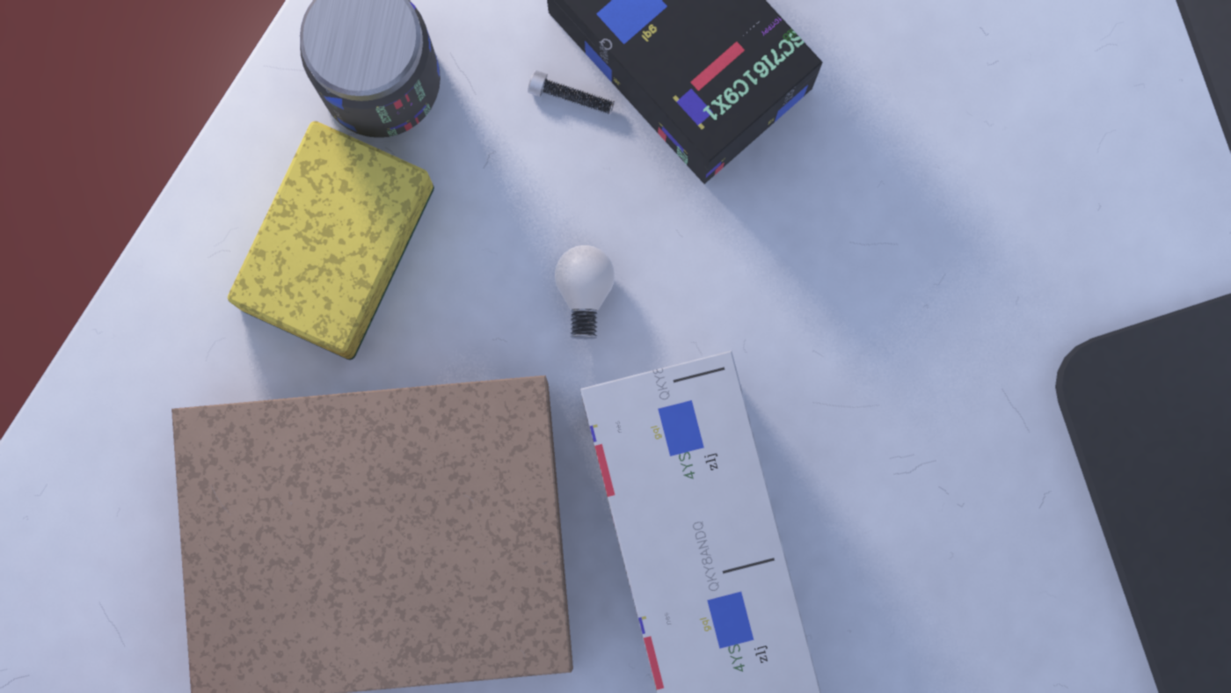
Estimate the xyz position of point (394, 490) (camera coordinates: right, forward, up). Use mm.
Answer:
(-107, 1068, -69)

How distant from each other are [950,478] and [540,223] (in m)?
0.246

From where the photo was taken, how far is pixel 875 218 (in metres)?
1.133

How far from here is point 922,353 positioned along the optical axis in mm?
1126

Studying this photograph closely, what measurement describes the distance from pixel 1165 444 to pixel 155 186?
1.072m

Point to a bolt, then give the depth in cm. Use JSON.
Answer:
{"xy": [567, 93], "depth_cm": 113.1}

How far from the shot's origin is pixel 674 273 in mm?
1130

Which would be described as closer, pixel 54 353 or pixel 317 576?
pixel 317 576

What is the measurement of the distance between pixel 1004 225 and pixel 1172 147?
0.096 metres

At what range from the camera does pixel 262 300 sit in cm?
109.0

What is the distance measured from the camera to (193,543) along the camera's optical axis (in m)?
1.065

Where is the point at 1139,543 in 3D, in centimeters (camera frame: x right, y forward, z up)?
(26.2, 110.6, -9.9)

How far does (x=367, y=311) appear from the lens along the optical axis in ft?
3.612

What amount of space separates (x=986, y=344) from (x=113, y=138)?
3.383 feet

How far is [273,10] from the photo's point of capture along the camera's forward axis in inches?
76.28

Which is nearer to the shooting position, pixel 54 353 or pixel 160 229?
pixel 160 229

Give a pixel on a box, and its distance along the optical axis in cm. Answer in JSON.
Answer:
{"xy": [372, 539], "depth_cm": 106.5}

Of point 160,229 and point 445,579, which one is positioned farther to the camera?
point 160,229

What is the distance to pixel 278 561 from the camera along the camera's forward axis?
3.491ft
